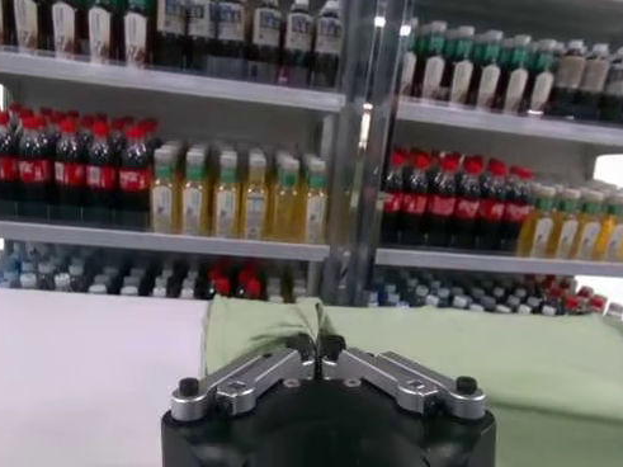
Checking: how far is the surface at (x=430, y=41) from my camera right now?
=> 103.5 cm
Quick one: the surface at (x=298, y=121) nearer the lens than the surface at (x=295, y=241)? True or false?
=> false
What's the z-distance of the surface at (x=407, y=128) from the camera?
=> 134.9 cm
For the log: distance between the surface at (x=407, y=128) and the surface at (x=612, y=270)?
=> 69.5 cm
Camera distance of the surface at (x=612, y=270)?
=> 118.3 cm
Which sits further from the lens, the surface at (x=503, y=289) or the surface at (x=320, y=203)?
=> the surface at (x=503, y=289)
